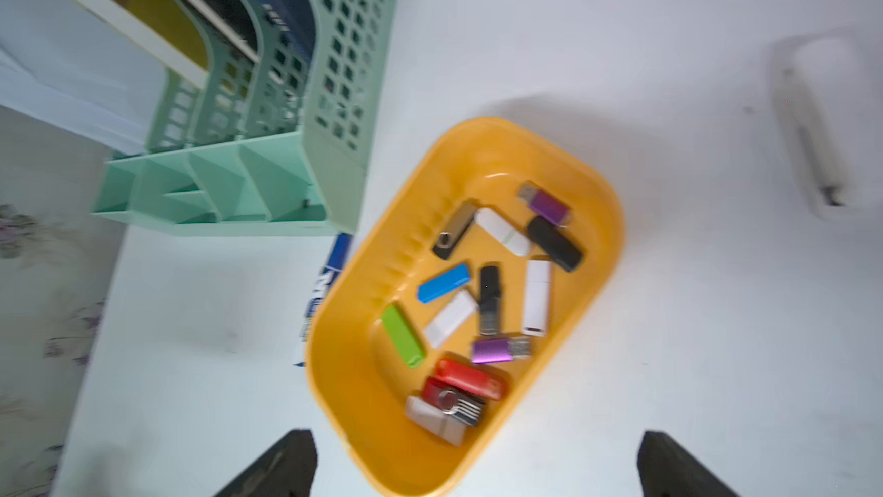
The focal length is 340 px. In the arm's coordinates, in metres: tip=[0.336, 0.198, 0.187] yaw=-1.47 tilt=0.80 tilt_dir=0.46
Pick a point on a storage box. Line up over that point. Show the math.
Storage box: at (349, 365)
Where the gripper would land: (547, 395)
Offset right in the picture ≈ -0.168 m
Offset up in the picture ≈ 0.019 m
Picture right, in the arm's axes = (cos(yaw), sin(yaw)) = (cos(-1.47), sin(-1.47)) = (0.101, -0.995)
Picture up, in the arm's axes = (-sin(yaw), cos(yaw)) = (0.995, 0.101)
Move = offset right · picture right + offset up · picture up = -0.168 · (0.101, -0.995) + 0.019 · (0.995, 0.101) = (0.002, 0.169) m
Goal = tip + move = (0.336, 0.198) + (0.002, 0.169) = (0.338, 0.367) m
Distance to move = √(0.002² + 0.169²) = 0.169 m
Lined up before the move (within 0.02 m)? 0.169 ≥ 0.02, so no
